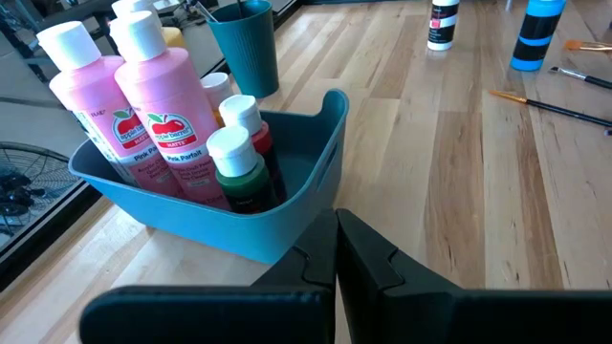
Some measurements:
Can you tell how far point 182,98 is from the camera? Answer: 203 millimetres
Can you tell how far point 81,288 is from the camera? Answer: 247 millimetres
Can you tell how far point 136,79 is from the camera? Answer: 188 millimetres
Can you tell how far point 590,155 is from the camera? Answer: 266 millimetres
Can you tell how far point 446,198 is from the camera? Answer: 257 millimetres
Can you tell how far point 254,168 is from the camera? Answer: 204 millimetres
